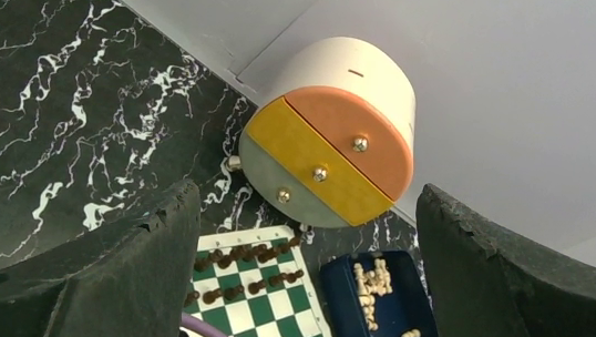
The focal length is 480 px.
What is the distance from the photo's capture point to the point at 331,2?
73.2 cm

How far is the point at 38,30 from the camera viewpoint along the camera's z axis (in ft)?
2.042

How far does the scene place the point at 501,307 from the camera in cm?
8.3

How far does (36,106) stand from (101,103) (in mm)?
83

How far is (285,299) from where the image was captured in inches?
27.24

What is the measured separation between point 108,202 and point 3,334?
556 millimetres

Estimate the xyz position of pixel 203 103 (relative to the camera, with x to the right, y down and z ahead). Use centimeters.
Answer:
(-15.1, -10.4, 76.8)

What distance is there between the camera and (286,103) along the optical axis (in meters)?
0.615

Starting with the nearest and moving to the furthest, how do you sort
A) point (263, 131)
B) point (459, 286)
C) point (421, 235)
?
1. point (459, 286)
2. point (421, 235)
3. point (263, 131)

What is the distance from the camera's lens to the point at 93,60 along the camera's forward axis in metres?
0.662

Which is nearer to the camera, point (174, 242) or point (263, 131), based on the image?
point (174, 242)

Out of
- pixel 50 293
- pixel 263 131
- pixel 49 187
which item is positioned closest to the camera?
pixel 50 293

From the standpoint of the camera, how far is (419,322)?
0.839 meters

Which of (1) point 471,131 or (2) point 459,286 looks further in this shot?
(1) point 471,131

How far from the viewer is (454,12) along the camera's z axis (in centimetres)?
71.2

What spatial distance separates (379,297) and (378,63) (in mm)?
399

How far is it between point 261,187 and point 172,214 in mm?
596

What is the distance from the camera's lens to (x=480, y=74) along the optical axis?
30.73 inches

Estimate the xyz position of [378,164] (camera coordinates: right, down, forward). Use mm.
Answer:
(108, -6, 640)

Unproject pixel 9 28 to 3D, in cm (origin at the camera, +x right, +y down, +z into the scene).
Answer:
(-36.1, -17.6, 59.7)

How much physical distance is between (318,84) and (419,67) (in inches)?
10.45

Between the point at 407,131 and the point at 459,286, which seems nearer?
the point at 459,286

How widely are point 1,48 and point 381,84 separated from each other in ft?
1.568
